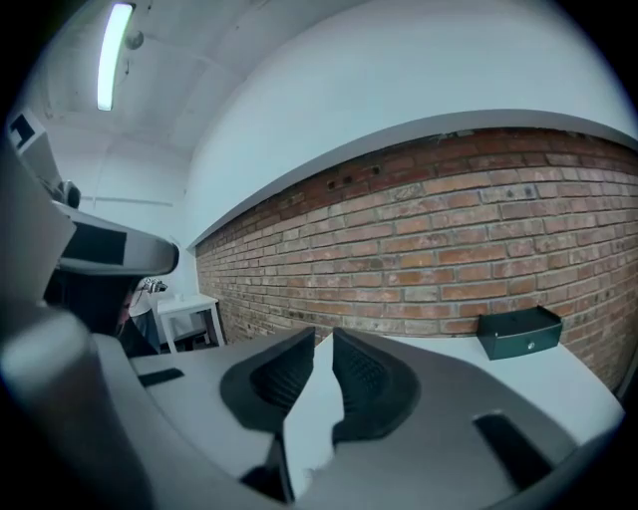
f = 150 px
Query: From where the camera sits, does pixel x=229, y=142 lie nearer than pixel x=358, y=128?
Result: Nope.
Query: please estimate depth for pixel x=192, y=305
Use m. Number only.
Result: 1.236
Query: Say whether pixel x=237, y=144 is located less than 2 m from the camera that shot this.
Result: Yep.
Query: If you measured straight from pixel x=294, y=258 to pixel x=358, y=128 with a ruler, what would you get, in m? Number only.
Result: 0.610
Query: what is distance between pixel x=345, y=283 and pixel x=237, y=144
Use m. Number only.
Result: 1.151
Query: How far off is pixel x=294, y=258 from whoever took this picture, in m? Number only.
Result: 0.752
Query: From the camera, how far is pixel x=345, y=283, in m? Number only.
Result: 0.601
Query: Depth to pixel x=436, y=321, please. Use m. Number only.
Result: 0.416
